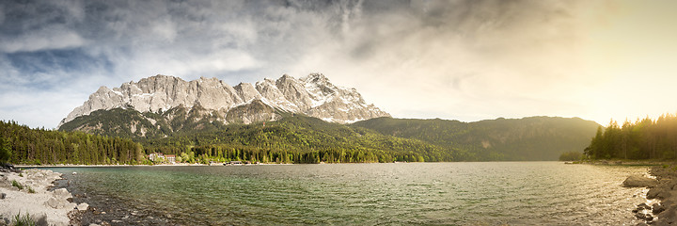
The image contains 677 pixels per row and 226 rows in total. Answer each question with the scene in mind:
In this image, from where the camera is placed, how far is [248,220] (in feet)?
88.6

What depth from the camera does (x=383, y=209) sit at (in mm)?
33094

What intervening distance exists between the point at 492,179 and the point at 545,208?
1896 inches

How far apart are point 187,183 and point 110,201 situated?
31.7 meters

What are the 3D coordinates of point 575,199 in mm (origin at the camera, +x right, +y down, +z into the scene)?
(31682, 11481, 39219)

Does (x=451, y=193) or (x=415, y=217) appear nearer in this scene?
(x=415, y=217)

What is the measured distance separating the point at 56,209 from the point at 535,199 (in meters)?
53.0

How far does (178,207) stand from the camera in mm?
33625

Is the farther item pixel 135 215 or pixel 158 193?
pixel 158 193

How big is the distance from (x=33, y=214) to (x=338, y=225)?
20983 millimetres

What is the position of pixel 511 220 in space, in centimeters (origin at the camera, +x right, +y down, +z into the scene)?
(1569, 974, 2658)

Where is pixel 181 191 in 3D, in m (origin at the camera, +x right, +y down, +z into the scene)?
(-26.76, 13.34, 49.94)

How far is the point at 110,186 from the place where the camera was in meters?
56.1

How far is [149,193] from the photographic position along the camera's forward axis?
46.5m

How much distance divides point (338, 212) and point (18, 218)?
24.1 meters

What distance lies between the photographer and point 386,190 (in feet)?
170

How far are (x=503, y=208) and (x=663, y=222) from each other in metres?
12.5

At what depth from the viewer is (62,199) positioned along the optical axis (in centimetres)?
2972

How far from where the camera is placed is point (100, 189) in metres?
51.0

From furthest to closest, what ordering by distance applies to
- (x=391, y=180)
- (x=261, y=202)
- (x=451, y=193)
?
(x=391, y=180)
(x=451, y=193)
(x=261, y=202)

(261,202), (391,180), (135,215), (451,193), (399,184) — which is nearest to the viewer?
(135,215)

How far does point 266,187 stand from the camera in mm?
57656
